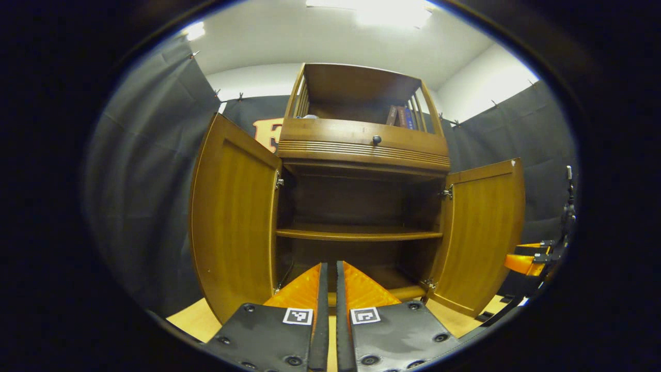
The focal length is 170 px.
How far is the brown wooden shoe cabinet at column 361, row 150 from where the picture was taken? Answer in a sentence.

The camera is separated from the brown wooden shoe cabinet at column 361, row 150 by 446 millimeters.

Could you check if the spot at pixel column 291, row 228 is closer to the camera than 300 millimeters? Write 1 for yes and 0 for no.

0

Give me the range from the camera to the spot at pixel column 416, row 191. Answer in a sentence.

The distance from the camera to the spot at pixel column 416, row 191 is 674 millimeters.

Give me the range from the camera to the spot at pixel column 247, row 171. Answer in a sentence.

Looking through the camera, the spot at pixel column 247, row 171 is about 258 millimeters away.

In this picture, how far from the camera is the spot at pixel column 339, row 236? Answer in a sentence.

The camera depth at the spot at pixel column 339, row 236 is 424 millimeters.

